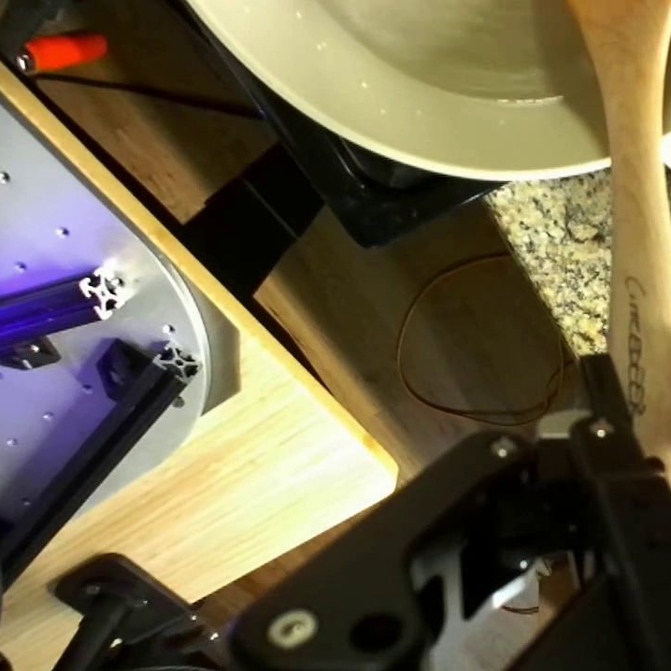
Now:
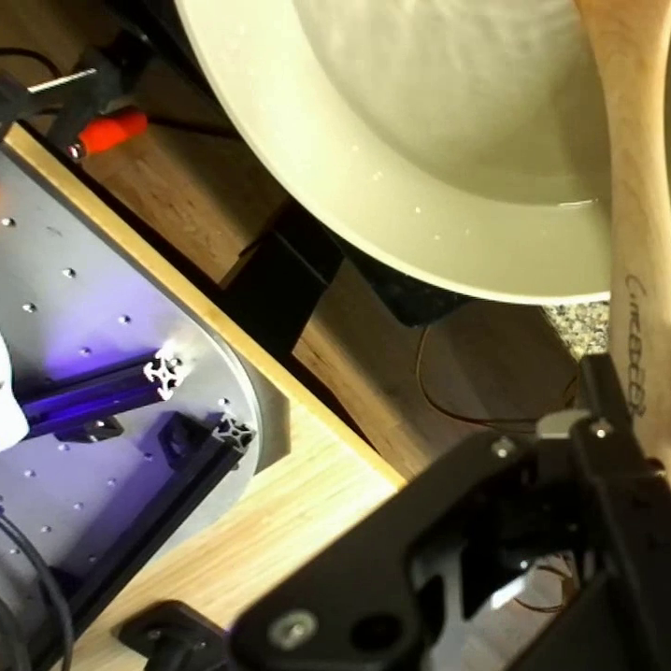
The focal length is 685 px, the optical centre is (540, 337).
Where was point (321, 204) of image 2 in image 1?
[252, 53]
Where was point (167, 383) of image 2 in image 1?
[106, 303]
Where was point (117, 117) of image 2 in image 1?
[72, 36]
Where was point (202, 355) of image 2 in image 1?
[147, 278]
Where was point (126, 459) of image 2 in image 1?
[64, 390]
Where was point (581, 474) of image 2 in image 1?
on the gripper
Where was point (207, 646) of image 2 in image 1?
[150, 604]
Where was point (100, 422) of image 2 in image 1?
[34, 346]
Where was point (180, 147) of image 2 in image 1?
[161, 117]
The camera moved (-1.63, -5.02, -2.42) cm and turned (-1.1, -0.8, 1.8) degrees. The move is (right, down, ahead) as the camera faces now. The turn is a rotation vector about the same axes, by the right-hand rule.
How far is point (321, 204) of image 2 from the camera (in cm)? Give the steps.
Match in image 1: (252, 53)
Lens distortion: small
Corrected for the turn = (252, 53) rotated by (1.1, 0.8, -1.8) degrees = (252, 48)
Parallax in y = 48 − 204 = -156 px
Pixels from centre = 48 − 337 = -289 px
Depth = (focal length × move down − pixels from centre × move ahead) / parallax = (685 × (-5.02) − (-289) × (-2.42)) / (-156) = (-3438.7 − 699.38) / (-156) = -4138.08 / (-156) = 26.5 cm
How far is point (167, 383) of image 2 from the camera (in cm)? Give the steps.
Match in image 1: (106, 303)
Lens distortion: small
Corrected for the turn = (106, 303) rotated by (1.1, 0.8, -1.8) degrees = (118, 304)
Parallax in y = 304 − 383 = -79 px
Pixels from centre = 304 − 337 = -33 px
Depth = (focal length × move down − pixels from centre × move ahead) / parallax = (685 × (-5.02) − (-33) × (-2.42)) / (-79) = (-3438.7 − 79.86) / (-79) = -3518.56 / (-79) = 44.5 cm
